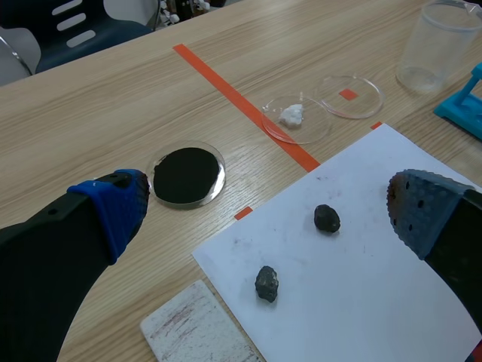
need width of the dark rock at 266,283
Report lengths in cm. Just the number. 1.9
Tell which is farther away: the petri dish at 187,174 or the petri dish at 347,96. petri dish at 347,96
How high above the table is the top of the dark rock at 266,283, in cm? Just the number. 1.9
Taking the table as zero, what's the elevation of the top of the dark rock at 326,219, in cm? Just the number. 1.7
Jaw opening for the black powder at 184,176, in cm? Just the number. 7.1
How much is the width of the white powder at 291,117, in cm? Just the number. 2.9
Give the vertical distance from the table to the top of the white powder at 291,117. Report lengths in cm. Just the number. 1.5
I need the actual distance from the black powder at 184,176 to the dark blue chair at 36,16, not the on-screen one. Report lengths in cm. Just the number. 102.9
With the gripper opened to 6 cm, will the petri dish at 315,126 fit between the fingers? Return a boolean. false
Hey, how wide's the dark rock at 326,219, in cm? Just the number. 2.4
